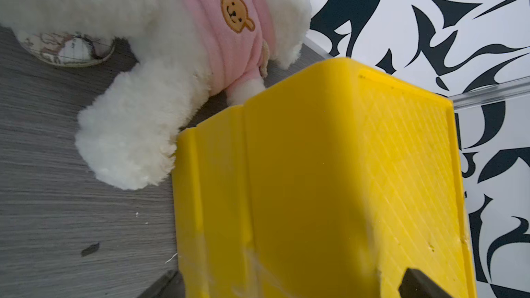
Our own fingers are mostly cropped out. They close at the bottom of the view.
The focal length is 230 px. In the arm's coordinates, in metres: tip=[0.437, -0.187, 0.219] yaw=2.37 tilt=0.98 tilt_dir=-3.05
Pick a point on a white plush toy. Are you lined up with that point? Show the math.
White plush toy: at (208, 16)
Where the gripper would land if lowered vertically: (156, 239)
Gap right in the picture: about -0.001 m
Gap up in the picture: about 0.186 m
Picture right, in the arm's axes = (cos(yaw), sin(yaw)) = (cos(2.37), sin(2.37)) = (-0.717, 0.697)
Picture up, in the arm's axes = (-sin(yaw), cos(yaw)) = (-0.697, -0.717)
Move = gap right * picture right + gap up * picture up = -0.001 * (-0.717, 0.697) + 0.186 * (-0.697, -0.717) = (-0.129, -0.134) m
Goal = tip + move = (0.437, -0.187) + (-0.129, -0.134) = (0.308, -0.321) m
Length of the move = sqrt((-0.129)^2 + (-0.134)^2) = 0.186 m
Lined up (within 0.02 m)? 0.186 >= 0.02, so no
